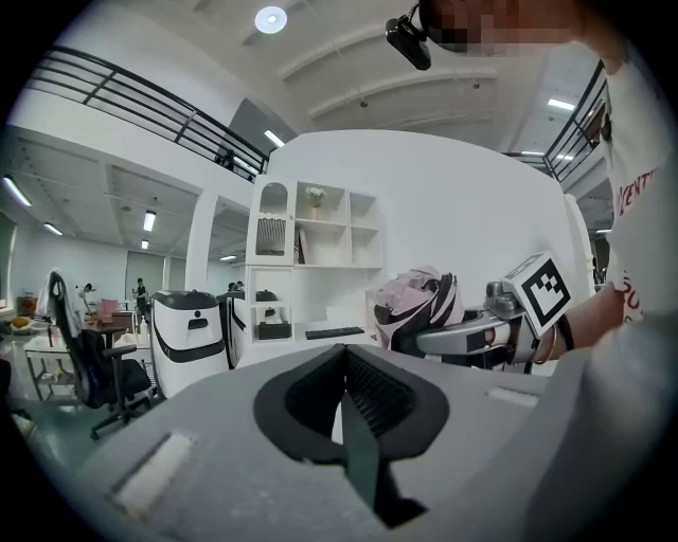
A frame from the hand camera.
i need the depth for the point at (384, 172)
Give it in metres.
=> 1.50 m
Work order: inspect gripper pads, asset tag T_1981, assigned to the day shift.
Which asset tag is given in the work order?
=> The asset tag in the work order is T_1981.
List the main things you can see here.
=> Shelf unit, keyboard, bag, office chair, vase of flowers, railings, marker cube
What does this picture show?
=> A fisheye view from a gripper in a bright, high-ceilinged room, with a white shelf unit and desk ahead, a pink and black bag on the desk, and a person at the right operating another device with a square black-and-white marker.
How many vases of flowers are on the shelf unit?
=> Just one
